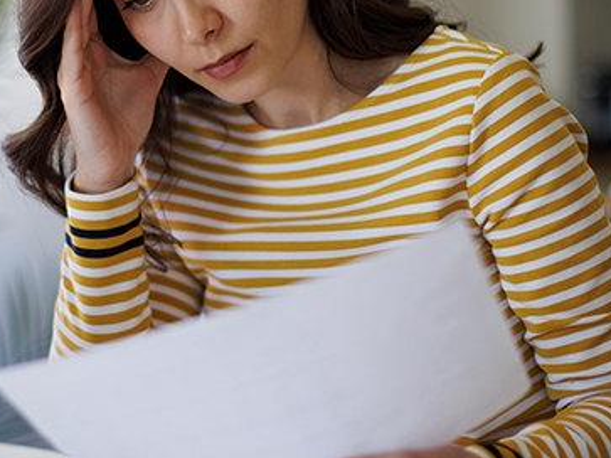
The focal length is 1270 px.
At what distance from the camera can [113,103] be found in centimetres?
133

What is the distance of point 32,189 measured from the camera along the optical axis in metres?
1.37

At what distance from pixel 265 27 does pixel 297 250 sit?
228 millimetres

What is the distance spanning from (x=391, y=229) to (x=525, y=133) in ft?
0.57

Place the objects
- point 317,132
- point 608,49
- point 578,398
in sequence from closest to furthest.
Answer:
point 578,398
point 317,132
point 608,49

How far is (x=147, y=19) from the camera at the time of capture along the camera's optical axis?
1198 mm

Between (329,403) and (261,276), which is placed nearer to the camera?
(329,403)

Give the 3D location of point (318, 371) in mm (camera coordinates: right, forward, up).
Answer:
(7, 661, -74)

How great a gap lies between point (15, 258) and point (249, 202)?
7.05 feet

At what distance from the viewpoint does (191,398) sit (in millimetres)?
688

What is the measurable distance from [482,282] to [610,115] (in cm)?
383

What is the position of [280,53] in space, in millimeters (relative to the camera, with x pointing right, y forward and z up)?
(-24, 1222, 169)

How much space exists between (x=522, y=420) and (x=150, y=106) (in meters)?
0.50

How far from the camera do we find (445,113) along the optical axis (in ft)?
3.94

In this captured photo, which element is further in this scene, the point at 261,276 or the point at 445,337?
the point at 261,276

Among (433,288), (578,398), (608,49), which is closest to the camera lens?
(433,288)

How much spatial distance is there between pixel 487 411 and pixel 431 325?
9cm

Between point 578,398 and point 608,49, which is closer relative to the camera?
point 578,398

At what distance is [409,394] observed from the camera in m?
0.69

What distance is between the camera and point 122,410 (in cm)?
71

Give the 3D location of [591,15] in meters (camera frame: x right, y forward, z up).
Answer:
(0.99, 4.48, 0.74)

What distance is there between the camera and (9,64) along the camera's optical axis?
10.2 feet

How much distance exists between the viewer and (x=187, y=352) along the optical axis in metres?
0.66
